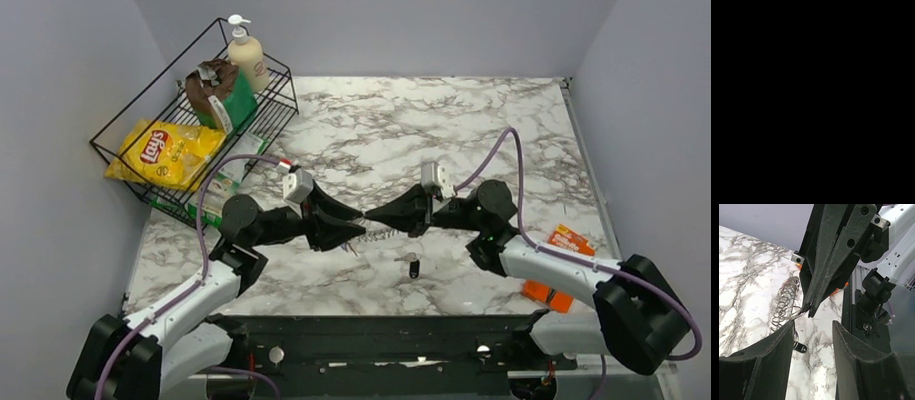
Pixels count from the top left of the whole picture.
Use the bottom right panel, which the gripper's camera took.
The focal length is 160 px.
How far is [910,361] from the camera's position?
32 mm

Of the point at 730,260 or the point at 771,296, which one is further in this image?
the point at 730,260

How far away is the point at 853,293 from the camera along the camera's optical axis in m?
0.622

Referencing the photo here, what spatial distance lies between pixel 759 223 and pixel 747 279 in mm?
346

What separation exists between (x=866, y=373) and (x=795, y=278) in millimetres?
532

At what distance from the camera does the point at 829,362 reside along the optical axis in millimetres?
385

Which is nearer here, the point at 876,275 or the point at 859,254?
the point at 859,254

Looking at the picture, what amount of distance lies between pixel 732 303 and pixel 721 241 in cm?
34.3

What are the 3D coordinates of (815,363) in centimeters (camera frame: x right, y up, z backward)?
(-0.3, -14.4, -37.2)

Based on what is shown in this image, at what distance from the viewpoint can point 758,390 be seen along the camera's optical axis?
6.4 cm

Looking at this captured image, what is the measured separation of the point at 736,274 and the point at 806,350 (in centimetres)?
33.5

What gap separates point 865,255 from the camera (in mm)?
286

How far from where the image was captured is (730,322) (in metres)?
0.390

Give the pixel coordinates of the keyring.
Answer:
(787,311)

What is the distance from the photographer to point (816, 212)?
6.70 inches

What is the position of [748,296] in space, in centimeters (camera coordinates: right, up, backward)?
(-19.7, 1.6, -46.3)

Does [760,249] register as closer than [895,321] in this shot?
No

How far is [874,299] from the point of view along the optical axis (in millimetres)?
499
